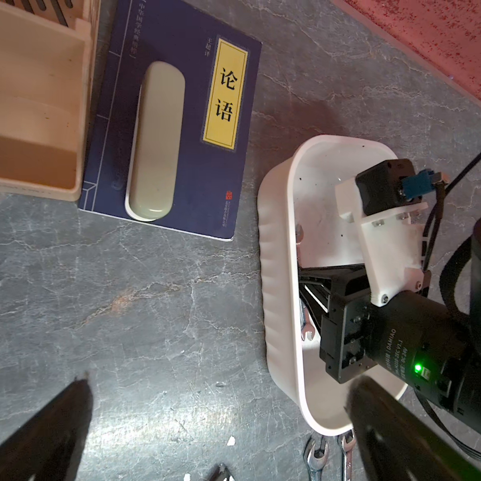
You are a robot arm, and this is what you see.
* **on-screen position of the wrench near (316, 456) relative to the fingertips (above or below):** below
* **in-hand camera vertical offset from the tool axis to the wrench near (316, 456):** down: 10 in
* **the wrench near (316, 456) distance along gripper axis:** 4 in
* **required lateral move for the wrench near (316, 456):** right
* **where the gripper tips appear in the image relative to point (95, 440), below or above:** above
